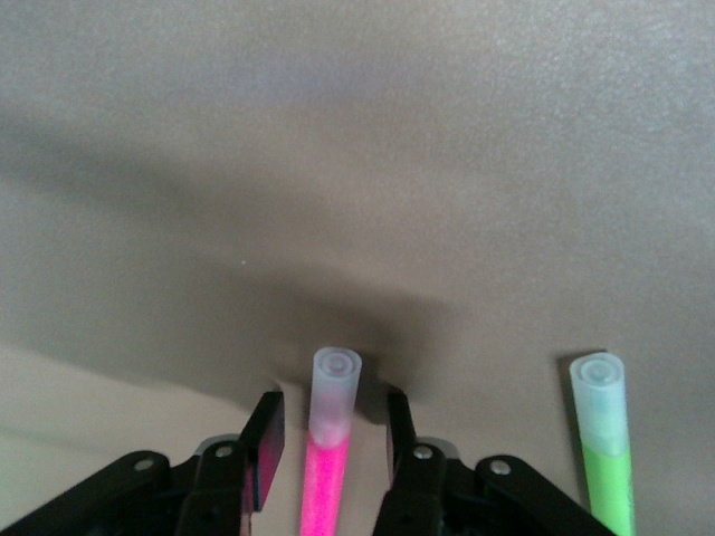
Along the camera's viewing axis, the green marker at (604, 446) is 143 millimeters out.
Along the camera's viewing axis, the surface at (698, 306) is 124 millimeters out.
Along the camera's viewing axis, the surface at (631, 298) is 125 millimeters out.
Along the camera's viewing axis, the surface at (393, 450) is 125 millimeters out.
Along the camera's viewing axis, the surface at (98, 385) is 163 millimeters out.
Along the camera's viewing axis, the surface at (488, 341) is 137 millimeters out.
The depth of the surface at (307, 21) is 95 millimeters.
